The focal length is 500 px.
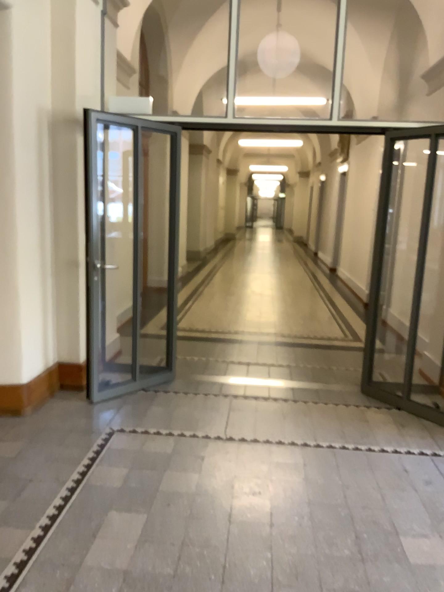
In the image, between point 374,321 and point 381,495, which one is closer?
point 381,495

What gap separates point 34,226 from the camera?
356 cm

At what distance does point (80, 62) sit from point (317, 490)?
3.30 metres

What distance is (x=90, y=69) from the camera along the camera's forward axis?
3.79 m

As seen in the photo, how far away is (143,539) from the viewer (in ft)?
7.48

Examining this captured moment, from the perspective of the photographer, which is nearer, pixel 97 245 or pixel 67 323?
pixel 97 245

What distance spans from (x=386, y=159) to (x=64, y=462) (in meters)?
3.09

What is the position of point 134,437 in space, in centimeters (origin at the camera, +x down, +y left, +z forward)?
(96, 56, 325)

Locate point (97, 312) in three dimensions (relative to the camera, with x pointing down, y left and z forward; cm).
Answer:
(16, 90, 362)

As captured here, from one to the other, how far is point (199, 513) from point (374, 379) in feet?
7.78

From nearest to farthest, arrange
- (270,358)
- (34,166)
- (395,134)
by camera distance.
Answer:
1. (34,166)
2. (395,134)
3. (270,358)

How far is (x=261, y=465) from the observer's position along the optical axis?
2.95m

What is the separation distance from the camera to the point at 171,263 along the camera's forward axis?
4.30 metres

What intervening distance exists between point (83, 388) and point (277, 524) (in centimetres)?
201

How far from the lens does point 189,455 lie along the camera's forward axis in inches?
119

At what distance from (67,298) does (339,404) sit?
7.51 feet

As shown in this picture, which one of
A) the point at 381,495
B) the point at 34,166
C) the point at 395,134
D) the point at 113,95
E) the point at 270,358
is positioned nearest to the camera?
the point at 381,495

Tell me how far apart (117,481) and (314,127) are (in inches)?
116

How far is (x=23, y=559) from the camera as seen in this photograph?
82.8 inches

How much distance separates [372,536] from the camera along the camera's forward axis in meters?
2.35

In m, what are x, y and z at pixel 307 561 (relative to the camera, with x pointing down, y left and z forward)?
(1.19, -0.38, 2.18)

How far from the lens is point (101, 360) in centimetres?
397

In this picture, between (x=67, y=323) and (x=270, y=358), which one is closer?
(x=67, y=323)
